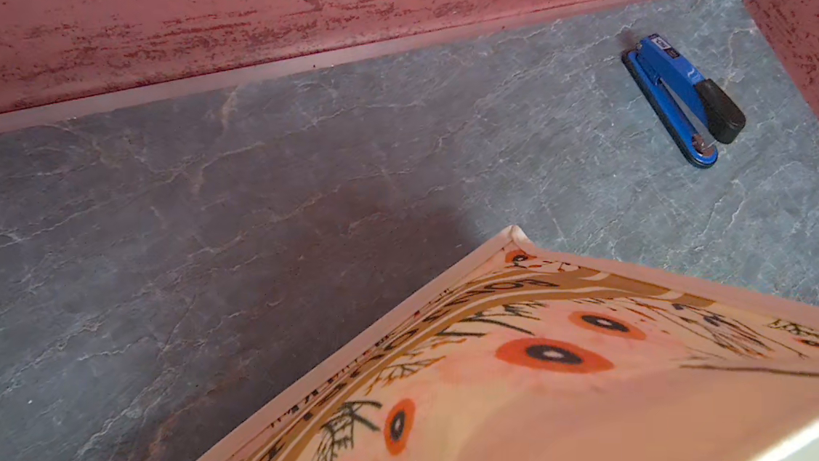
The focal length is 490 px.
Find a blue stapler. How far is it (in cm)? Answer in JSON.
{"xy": [700, 116], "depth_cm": 53.3}
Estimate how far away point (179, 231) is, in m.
0.411
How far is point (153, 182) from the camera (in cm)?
42.1
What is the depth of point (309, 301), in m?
0.415
